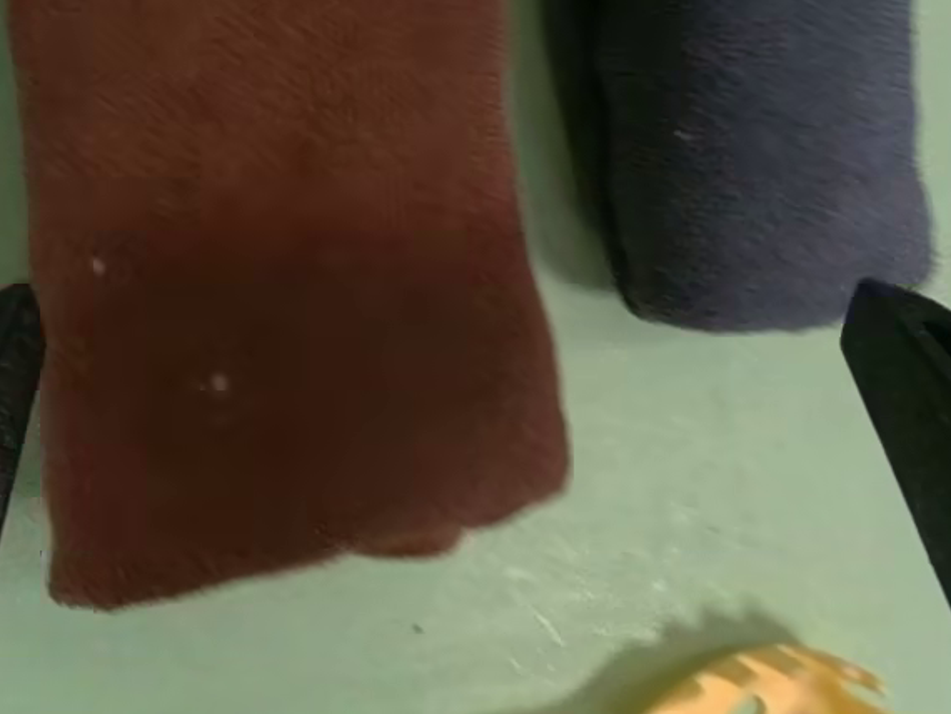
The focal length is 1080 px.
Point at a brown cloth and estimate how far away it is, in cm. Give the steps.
Position in the image: (304, 381)
Edges: (28, 180), (506, 142)
Apparent size = √((506 − 28)² + (180 − 142)²) = 480 px
True size ≈ 6.8 cm
Distance = focal length × true size ÷ apparent size = 1080 × 6.8 ÷ 480 = 15.3 cm
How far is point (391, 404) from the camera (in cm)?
15.0
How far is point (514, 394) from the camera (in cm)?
15.7
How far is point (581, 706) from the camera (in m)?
0.225
